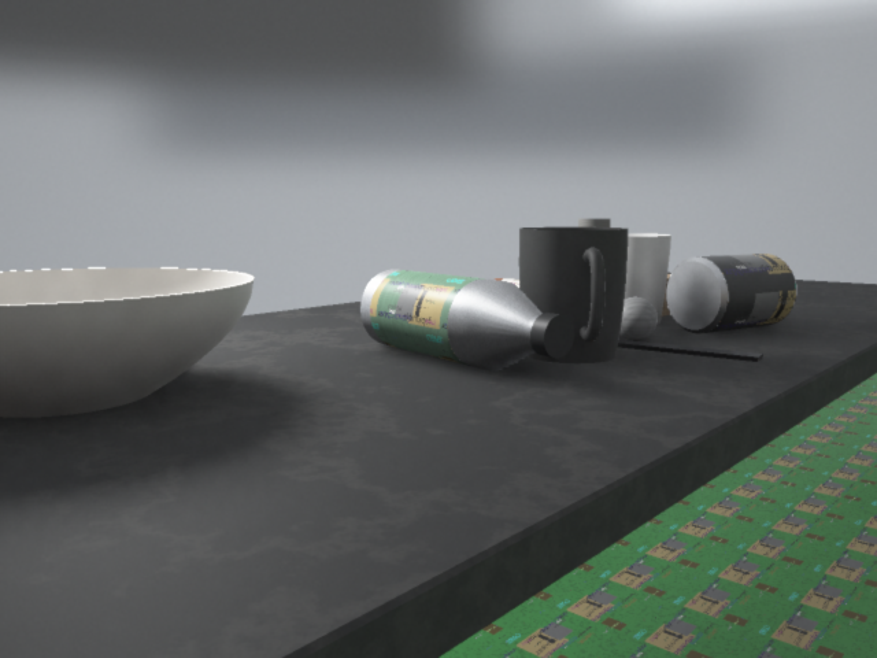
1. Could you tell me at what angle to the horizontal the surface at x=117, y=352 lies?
52°.
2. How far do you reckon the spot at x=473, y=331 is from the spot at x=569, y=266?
3.8 in.
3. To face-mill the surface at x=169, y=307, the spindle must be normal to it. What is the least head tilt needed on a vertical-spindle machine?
79°.
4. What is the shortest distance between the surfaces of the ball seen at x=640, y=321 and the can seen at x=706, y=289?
2.2 in.
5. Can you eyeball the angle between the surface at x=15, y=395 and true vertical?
53°.
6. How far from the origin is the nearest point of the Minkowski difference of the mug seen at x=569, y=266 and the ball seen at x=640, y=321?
1.6 in.
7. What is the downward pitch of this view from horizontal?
9°.
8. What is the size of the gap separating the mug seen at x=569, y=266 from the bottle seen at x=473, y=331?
0.5 in.
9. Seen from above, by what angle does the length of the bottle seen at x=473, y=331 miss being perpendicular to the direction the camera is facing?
52°.
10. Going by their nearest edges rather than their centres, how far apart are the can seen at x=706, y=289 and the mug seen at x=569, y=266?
5.0 in.
